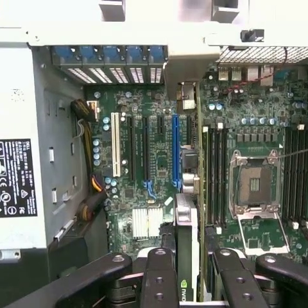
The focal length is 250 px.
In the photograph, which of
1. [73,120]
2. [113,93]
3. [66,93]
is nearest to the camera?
[66,93]

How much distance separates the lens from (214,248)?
11.6 centimetres

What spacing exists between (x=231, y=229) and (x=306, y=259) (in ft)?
0.432

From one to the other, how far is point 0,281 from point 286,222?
0.351m

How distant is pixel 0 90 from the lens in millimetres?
204

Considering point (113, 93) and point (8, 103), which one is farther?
point (113, 93)

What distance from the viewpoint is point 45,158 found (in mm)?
224

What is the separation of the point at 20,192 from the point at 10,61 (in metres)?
0.103

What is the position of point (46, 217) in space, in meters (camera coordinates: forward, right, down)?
(0.221, -0.092, 0.054)

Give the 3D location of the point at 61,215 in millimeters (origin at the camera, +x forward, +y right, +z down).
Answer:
(255, -91, 61)

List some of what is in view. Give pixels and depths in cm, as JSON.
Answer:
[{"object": "gpu", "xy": [186, 221], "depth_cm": 13.1}, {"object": "motherboard", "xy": [154, 148], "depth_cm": 35.5}]

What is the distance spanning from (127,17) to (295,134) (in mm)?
289

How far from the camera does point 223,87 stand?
0.345 m

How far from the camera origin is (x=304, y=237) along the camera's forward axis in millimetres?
369

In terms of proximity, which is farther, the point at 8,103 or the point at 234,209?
the point at 234,209

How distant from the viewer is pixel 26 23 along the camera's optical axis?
19.7 cm

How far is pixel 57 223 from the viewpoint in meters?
0.245

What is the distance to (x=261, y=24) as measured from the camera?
0.196 m
